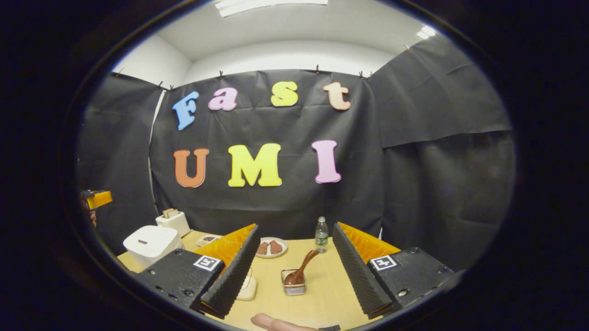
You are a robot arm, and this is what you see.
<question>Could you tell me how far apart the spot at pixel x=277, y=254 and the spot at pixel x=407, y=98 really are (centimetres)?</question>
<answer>approx 127.0 cm</answer>
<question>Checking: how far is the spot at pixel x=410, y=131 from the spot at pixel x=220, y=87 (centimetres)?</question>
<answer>I'd say 139.6 cm.</answer>
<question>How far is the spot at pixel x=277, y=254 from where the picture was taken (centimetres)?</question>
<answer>Maybe 59.7 cm.</answer>
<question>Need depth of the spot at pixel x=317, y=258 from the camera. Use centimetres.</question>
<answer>Around 57.0 cm.</answer>
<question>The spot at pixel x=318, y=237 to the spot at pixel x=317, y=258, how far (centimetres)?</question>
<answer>Roughly 12.3 cm in a straight line.</answer>
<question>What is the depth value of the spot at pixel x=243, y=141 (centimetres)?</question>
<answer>92.5 cm.</answer>
